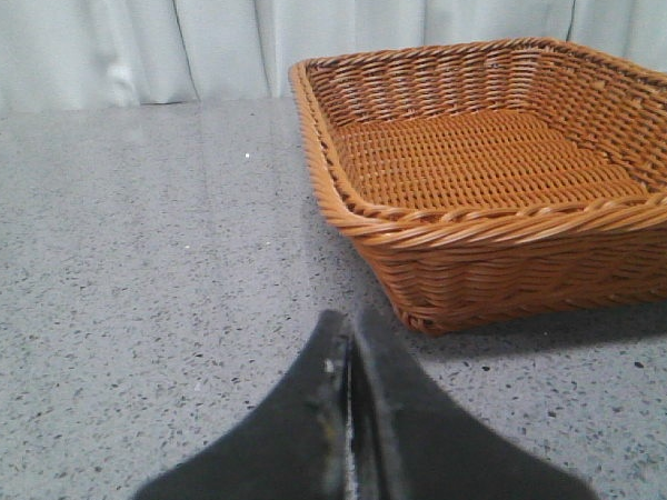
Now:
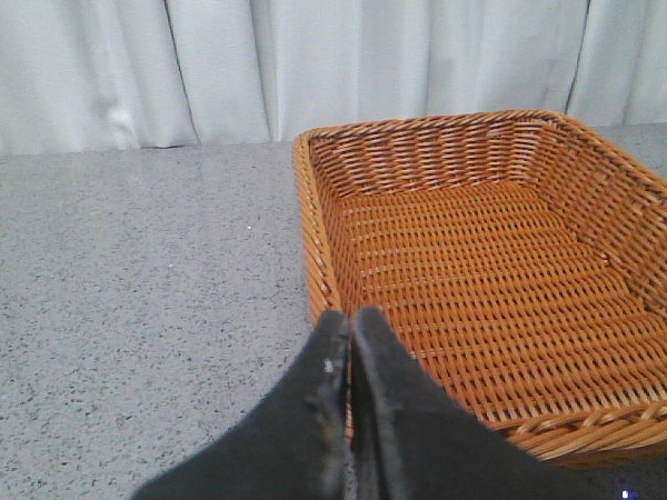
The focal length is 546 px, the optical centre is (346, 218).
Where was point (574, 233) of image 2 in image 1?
[574, 142]
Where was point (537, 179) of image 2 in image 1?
[536, 104]
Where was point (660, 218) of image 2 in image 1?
[660, 105]
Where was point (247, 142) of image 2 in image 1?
[246, 98]
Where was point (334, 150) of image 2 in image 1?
[331, 79]
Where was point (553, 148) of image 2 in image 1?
[550, 71]
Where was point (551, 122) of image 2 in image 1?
[548, 48]
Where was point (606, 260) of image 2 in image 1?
[607, 158]
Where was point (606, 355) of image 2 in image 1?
hidden
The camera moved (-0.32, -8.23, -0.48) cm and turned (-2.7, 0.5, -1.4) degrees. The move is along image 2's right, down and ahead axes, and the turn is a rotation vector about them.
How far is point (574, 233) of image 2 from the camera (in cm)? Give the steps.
Same point in image 1: (574, 142)
Lens distortion: small
With the camera's turn undone = (574, 142) rotated by (2.7, -0.5, 1.4) degrees = (572, 121)
Shift in y = 121 - 233 = -112 px
Pixels from centre = 121 - 218 = -97 px
Depth = (focal length · move down - pixels from centre · move ahead) / shift = (546 · (-8.23) - (-97) · (-0.48)) / (-112) = (-4493.58 - 46.56) / (-112) = -4540.14 / (-112) = 40.5 cm
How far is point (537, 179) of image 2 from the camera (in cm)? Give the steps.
Same point in image 1: (536, 104)
Lens distortion: small
With the camera's turn undone = (536, 104) rotated by (2.7, -0.5, 1.4) degrees = (536, 82)
Shift in y = 82 - 179 = -97 px
Pixels from centre = 82 - 218 = -136 px
Depth = (focal length · move down - pixels from centre · move ahead) / shift = (546 · (-8.23) - (-136) · (-0.48)) / (-97) = (-4493.58 - 65.28) / (-97) = -4558.86 / (-97) = 47.0 cm
